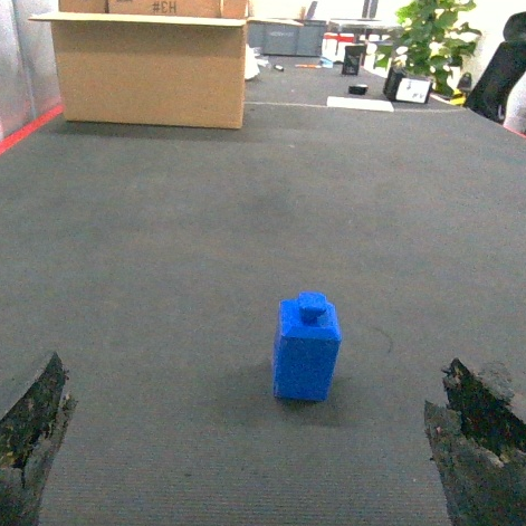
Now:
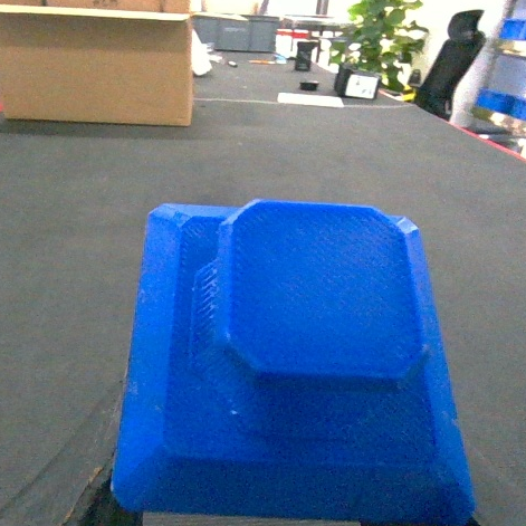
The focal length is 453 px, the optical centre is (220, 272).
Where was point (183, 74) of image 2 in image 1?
[237, 78]
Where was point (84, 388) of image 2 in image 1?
[158, 371]
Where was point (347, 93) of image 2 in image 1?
[398, 97]
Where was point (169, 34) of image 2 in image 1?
[225, 39]
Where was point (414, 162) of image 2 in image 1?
[470, 166]
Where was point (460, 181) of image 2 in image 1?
[520, 186]
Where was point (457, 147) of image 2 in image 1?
[515, 152]
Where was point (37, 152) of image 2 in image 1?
[98, 152]
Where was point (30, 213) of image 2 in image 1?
[96, 209]
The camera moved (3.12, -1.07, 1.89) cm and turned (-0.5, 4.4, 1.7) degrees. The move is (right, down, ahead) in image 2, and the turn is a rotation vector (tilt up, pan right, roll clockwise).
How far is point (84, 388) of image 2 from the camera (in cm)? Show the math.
Same point in image 1: (158, 371)
Lens distortion: small
With the camera's turn undone = (158, 371) rotated by (0.5, -4.4, -1.7) degrees = (125, 370)
Shift in x = 125 - 84 = 41 px
Pixels from centre = 125 - 220 = -95 px
Depth = (focal length * move right - pixels from centre * move ahead) / shift = (453 * 3.12 - (-95) * 1.89) / 41 = (1413.36 - (-179.55)) / 41 = 1592.91 / 41 = 38.9 cm
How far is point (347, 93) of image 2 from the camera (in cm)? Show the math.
Same point in image 1: (398, 97)
Lens distortion: small
With the camera's turn undone = (398, 97) rotated by (0.5, -4.4, -1.7) degrees = (354, 92)
Shift in x = 354 - 347 = 7 px, too small to triangulate
Depth ~ 159.9 cm
